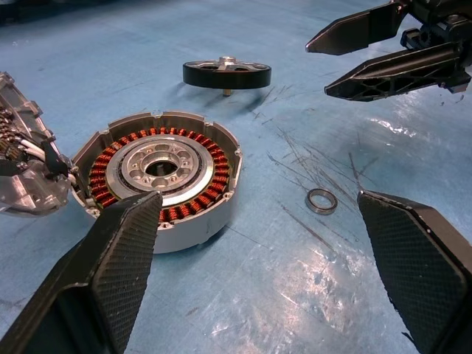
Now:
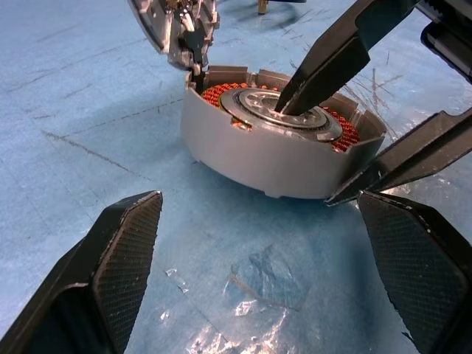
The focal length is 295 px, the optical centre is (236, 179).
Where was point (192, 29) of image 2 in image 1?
moved
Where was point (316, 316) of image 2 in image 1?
out of view
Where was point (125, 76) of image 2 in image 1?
hidden
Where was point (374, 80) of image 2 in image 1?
[353, 167]
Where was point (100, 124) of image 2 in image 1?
hidden
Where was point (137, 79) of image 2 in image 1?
hidden
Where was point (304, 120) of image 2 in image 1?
moved
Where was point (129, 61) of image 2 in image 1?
hidden
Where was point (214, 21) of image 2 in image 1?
moved
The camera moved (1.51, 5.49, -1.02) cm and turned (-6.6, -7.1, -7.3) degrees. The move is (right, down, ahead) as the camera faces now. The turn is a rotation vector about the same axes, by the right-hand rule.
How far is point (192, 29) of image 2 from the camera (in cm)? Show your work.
Same point in image 1: it moved, so can't triangulate
Estimated depth ≈ 12.7 cm
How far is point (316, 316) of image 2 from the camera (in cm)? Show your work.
Same point in image 1: out of view, so can't triangulate
Estimated depth ≈ 11.0 cm
